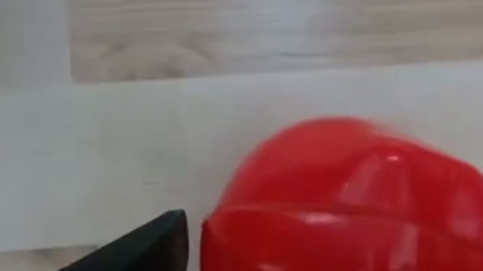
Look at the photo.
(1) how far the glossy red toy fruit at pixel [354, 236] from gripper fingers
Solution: 3 centimeters
